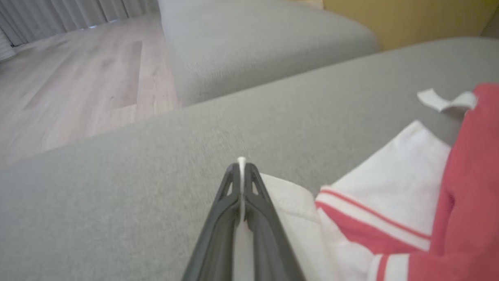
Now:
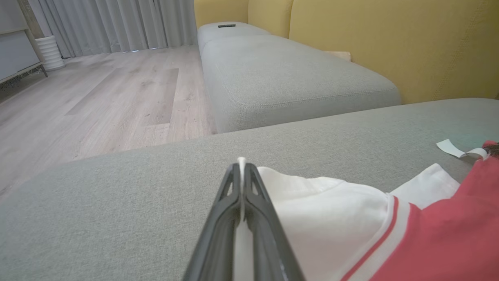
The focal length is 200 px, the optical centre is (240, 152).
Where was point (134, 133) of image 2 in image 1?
[99, 121]
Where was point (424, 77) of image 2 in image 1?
[403, 20]
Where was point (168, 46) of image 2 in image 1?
[128, 16]
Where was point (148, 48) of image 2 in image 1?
[106, 21]
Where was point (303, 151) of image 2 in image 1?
[258, 123]
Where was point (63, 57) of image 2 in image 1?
[13, 45]
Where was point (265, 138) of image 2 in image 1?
[216, 111]
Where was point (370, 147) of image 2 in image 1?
[338, 108]
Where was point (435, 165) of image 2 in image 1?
[415, 122]
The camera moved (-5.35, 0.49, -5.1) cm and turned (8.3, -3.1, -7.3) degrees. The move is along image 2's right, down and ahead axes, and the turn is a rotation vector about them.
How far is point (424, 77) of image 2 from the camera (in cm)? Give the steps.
Same point in image 1: (403, 20)
Lens distortion: too large to triangulate
Depth ≈ 57.5 cm
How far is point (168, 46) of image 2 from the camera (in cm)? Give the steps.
Same point in image 1: (128, 16)
Lens distortion: small
With the camera's turn undone = (128, 16) rotated by (-8.3, 3.1, 7.3) degrees = (165, 47)
Shift in x = 165 - 168 = -3 px, too small to triangulate
Depth ≈ 320.3 cm
